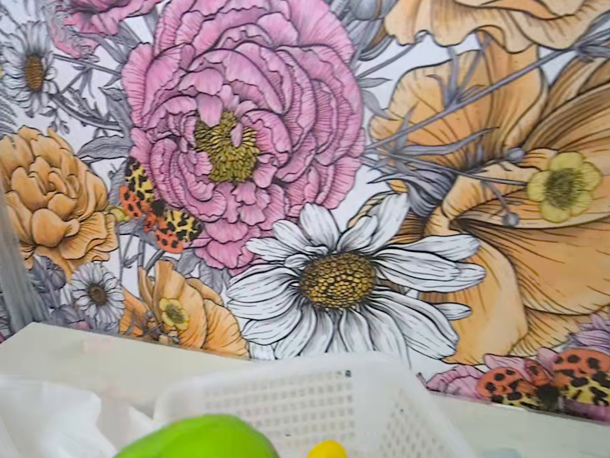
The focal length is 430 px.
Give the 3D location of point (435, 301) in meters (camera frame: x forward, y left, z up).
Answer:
(0.581, -0.155, -0.090)

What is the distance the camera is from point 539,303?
0.552 metres

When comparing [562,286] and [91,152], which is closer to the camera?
[562,286]

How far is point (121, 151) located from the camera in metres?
0.631

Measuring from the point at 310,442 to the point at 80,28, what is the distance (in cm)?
60.3

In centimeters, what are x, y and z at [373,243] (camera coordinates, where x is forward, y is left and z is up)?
(57.9, -7.9, -2.2)

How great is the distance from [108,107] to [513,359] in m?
0.634

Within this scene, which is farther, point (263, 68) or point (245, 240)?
point (245, 240)

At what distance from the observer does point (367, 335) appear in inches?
24.37

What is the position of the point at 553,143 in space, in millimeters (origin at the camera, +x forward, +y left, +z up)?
(504, -235, 73)

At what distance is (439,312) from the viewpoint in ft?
1.914

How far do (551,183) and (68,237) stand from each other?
0.703 metres

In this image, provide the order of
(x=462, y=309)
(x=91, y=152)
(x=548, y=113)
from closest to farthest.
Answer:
(x=548, y=113), (x=462, y=309), (x=91, y=152)

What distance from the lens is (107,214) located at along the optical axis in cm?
67.3

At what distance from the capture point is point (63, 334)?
2.335ft

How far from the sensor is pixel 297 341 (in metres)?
0.652

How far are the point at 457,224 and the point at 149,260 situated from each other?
45.3cm

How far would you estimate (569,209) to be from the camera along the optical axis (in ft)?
1.696

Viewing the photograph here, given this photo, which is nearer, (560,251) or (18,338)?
(560,251)

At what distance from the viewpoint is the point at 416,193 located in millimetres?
548

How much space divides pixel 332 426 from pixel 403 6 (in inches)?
16.67

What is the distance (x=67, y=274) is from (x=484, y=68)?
0.704 meters

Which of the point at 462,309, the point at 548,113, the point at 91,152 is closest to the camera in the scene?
the point at 548,113
